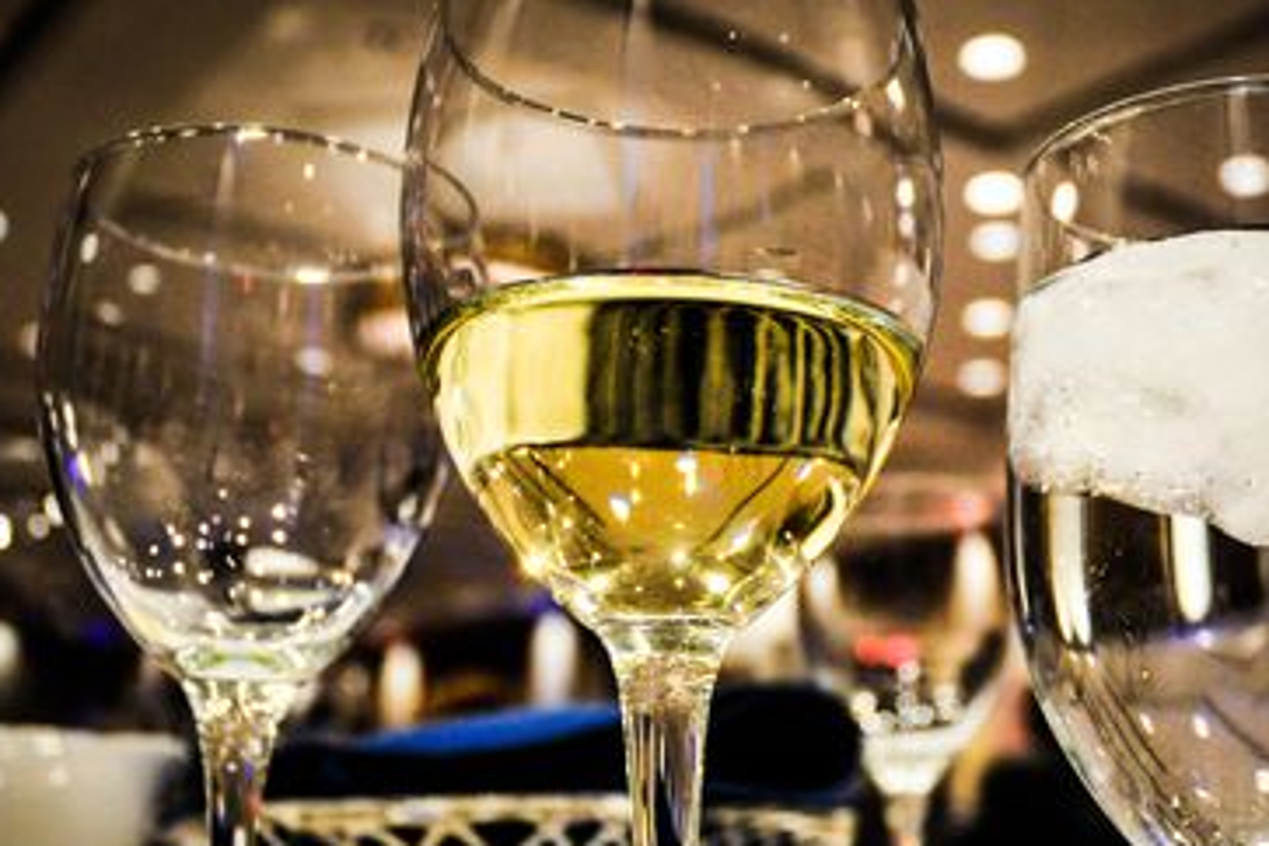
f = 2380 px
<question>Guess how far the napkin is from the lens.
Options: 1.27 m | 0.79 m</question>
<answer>0.79 m</answer>
